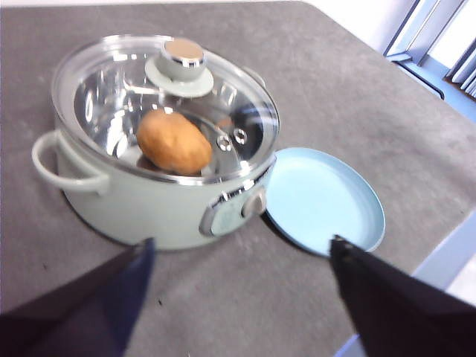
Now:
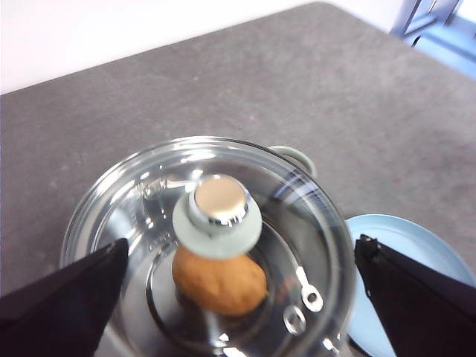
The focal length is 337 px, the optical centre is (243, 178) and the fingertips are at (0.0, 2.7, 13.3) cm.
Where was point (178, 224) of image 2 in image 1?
[149, 71]
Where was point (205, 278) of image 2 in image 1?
[163, 133]
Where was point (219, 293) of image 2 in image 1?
[172, 146]
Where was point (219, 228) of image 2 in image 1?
[179, 70]
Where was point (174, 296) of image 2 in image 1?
[134, 161]
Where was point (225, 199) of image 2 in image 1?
[187, 53]
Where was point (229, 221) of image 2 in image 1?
[188, 64]
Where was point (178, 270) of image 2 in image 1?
[143, 130]
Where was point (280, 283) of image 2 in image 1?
[220, 157]
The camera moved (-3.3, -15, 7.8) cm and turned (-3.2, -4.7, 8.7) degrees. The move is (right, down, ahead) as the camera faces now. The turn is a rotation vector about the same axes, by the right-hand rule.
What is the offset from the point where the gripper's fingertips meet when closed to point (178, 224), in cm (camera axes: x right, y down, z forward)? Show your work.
Same point in image 1: (149, 71)
Lens distortion: small
Corrected for the turn = (149, 71) rotated by (3.2, 4.7, -8.7) degrees = (160, 66)
Shift in y = 66 - 224 = -158 px
Pixels from centre = 66 - 178 = -112 px
Depth = (focal length * move down - pixels from centre * move ahead) / shift = (337 * (-15) - (-112) * 7.8) / (-158) = (-5055 - (-873.6)) / (-158) = -4181.4 / (-158) = 26.5 cm
Right of the camera = (x - centre x) * depth / focal length = (178 - 243) * 26.5 / 337 = -5.1 cm
Down from the camera = (y - centre y) * depth / focal length = (224 - 178) * 26.5 / 337 = 3.6 cm
Offset = (right, down, depth) - fingertips = (-5.1, 3.6, 26.5) - (0.0, 2.7, 13.3) = (-5.1, 0.9, 13.2) cm
Between the fingers? no
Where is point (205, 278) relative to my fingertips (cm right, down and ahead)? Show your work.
Same point in image 1: (163, 133)
Lens distortion: small
Corrected for the turn = (163, 133) rotated by (3.2, 4.7, -8.7) degrees = (184, 125)
Shift in y = 125 - 278 = -153 px
Pixels from centre = 125 - 178 = -53 px
Depth = (focal length * move down - pixels from centre * move ahead) / shift = (337 * (-15) - (-53) * 7.8) / (-153) = (-5055 - (-413.4)) / (-153) = -4641.6 / (-153) = 30.3 cm
Right of the camera = (x - centre x) * depth / focal length = (205 - 243) * 30.3 / 337 = -3.4 cm
Down from the camera = (y - centre y) * depth / focal length = (278 - 178) * 30.3 / 337 = 9.0 cm
Offset = (right, down, depth) - fingertips = (-3.4, 9.0, 30.3) - (0.0, 2.7, 13.3) = (-3.4, 6.3, 17.0) cm
Between the fingers? no
